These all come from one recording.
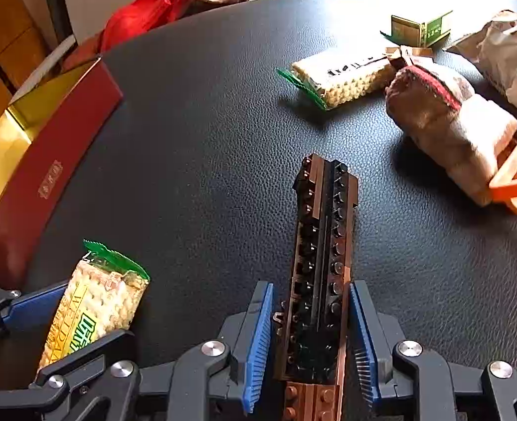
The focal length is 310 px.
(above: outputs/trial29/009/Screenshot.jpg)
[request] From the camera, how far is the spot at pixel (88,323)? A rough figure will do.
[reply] Close to 129 millimeters.
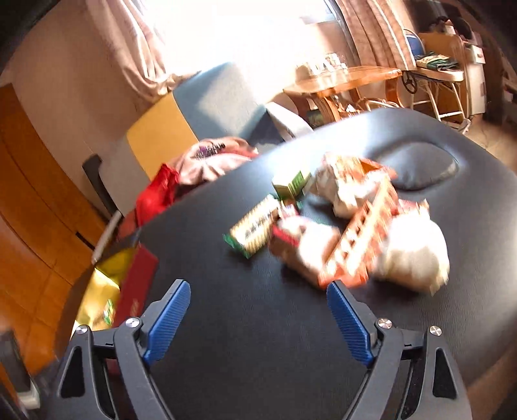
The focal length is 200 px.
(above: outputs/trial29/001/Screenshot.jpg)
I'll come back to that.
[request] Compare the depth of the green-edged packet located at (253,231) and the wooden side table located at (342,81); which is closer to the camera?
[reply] the green-edged packet
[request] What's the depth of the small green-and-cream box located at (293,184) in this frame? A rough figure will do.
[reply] Its depth is about 304 millimeters.
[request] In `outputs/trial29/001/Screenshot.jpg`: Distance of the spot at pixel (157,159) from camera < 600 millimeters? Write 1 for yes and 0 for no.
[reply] 0
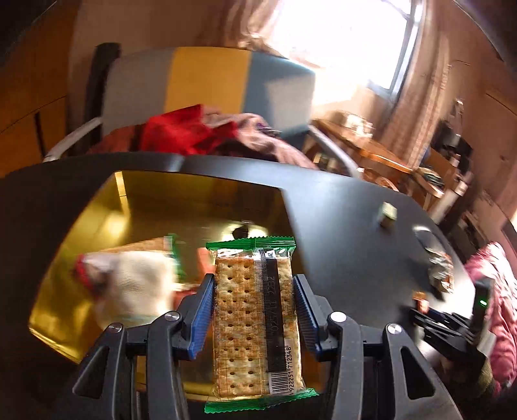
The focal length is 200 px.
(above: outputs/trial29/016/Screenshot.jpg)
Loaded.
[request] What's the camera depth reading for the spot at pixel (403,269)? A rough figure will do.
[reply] The camera is 314 millimeters from the spot at pixel (403,269).
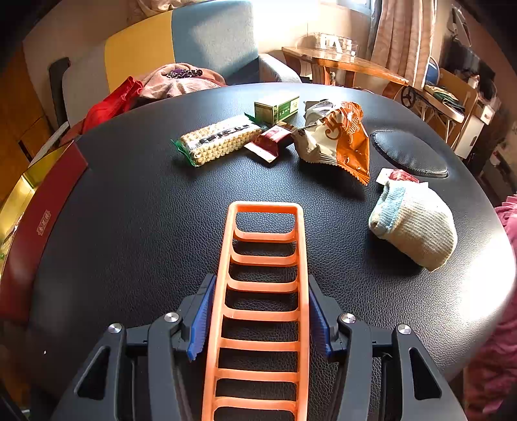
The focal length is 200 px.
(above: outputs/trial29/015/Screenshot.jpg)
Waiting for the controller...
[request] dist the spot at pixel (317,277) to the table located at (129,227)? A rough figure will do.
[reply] Around 167 millimeters, point to point.
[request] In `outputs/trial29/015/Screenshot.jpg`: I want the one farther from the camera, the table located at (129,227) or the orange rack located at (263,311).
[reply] I'd go with the table.
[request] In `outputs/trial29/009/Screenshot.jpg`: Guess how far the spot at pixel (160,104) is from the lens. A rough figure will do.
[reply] 271 millimeters or so.
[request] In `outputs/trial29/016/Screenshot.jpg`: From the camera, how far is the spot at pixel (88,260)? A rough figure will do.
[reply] Somewhere near 129 millimeters.
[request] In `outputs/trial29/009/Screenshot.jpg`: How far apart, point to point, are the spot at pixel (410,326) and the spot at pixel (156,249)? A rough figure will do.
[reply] I'd say 142 millimeters.
